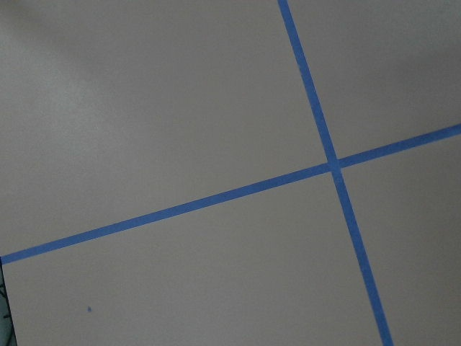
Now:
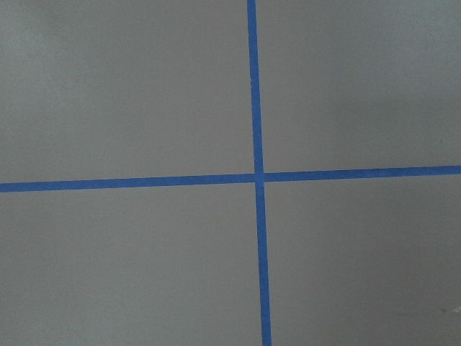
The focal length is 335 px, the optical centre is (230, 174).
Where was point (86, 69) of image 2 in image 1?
[134, 102]
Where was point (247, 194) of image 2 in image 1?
[326, 186]
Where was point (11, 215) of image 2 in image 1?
[98, 260]
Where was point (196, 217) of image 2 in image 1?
[278, 221]
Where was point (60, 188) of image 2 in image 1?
[137, 224]
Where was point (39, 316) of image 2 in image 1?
out of view
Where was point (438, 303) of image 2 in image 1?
out of view
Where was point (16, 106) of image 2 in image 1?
[77, 155]
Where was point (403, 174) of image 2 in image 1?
out of view
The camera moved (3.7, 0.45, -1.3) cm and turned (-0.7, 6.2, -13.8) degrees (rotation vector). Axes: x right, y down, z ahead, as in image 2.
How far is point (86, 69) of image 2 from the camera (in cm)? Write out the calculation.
Match in image 1: (134, 102)
Lens distortion: small
Corrected for the turn = (134, 102) rotated by (0.7, -6.2, 13.8) degrees = (115, 69)
Disparity in x = 115 - 86 = 29 px
Pixels from centre = 115 - 230 = -115 px
Depth = (focal length * move right - pixels from centre * move ahead) / disparity = (335 * 3.7 - (-115) * (-1.3)) / 29 = (1239.5 - 149.5) / 29 = 1090 / 29 = 37.6 cm
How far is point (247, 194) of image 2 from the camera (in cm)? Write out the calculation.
Match in image 1: (326, 186)
Lens distortion: small
Corrected for the turn = (326, 186) rotated by (0.7, -6.2, 13.8) degrees = (283, 199)
Disparity in x = 283 - 247 = 36 px
Pixels from centre = 283 - 230 = 53 px
Depth = (focal length * move right - pixels from centre * move ahead) / disparity = (335 * 3.7 - 53 * (-1.3)) / 36 = (1239.5 - (-68.9)) / 36 = 1308.4 / 36 = 36.3 cm
